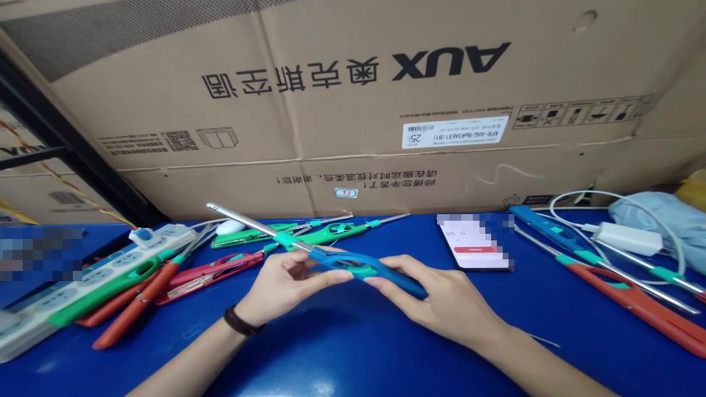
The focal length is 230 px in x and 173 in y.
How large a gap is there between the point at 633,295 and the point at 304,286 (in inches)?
15.37

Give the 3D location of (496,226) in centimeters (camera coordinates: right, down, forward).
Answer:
(26.0, 6.9, 43.2)

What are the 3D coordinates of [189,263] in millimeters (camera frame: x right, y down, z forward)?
(-275, 145, 371)

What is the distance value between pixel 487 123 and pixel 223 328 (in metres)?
0.46

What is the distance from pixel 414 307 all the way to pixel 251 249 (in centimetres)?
33.6

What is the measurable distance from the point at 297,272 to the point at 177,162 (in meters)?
0.36

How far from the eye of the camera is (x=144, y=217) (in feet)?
1.64

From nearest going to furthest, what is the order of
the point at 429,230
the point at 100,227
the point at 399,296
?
the point at 399,296 → the point at 429,230 → the point at 100,227

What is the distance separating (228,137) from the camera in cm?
37.7

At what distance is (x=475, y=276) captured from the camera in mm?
321

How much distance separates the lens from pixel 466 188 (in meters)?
0.45

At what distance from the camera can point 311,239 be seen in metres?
0.40

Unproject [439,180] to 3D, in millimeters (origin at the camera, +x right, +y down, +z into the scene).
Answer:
(155, -41, 431)

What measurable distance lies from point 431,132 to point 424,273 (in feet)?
0.91

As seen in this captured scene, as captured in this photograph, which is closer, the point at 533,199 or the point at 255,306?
the point at 255,306

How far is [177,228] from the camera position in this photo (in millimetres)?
438

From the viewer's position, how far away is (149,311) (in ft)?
0.96

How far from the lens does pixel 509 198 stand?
1.524 ft

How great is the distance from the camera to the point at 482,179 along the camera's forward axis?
0.43 metres

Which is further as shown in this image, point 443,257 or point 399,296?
point 443,257

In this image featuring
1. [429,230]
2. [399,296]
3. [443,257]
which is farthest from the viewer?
[429,230]

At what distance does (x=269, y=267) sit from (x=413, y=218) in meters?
0.32
